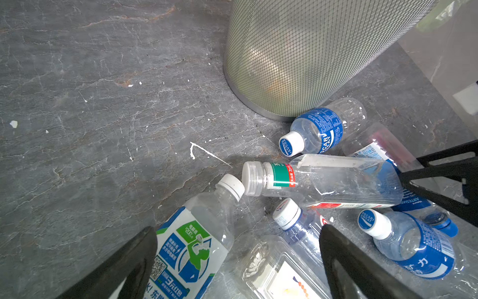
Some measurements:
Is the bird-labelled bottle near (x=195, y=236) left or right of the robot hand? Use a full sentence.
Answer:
To center on the bird-labelled bottle near (x=195, y=236), the arm must translate left.
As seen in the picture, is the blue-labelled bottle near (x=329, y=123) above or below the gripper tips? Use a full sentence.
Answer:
In the picture, the blue-labelled bottle near (x=329, y=123) is above the gripper tips.
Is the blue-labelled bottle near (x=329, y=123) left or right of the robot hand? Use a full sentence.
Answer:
To center on the blue-labelled bottle near (x=329, y=123), the arm must translate right.
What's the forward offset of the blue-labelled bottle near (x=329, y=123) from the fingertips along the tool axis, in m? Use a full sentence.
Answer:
The axial distance from the jaws to the blue-labelled bottle near (x=329, y=123) is 0.161 metres.
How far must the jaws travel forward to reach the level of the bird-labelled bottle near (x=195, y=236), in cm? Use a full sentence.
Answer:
In the gripper's forward direction, the gap from the tips to the bird-labelled bottle near (x=195, y=236) measures 3.1 centimetres.
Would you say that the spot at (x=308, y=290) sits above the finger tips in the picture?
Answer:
No.
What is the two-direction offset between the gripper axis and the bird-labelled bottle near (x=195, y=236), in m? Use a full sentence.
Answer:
In the gripper's own frame, pointing the fingers straight at the bird-labelled bottle near (x=195, y=236) calls for a shift of 0.036 metres left and 0.041 metres down.
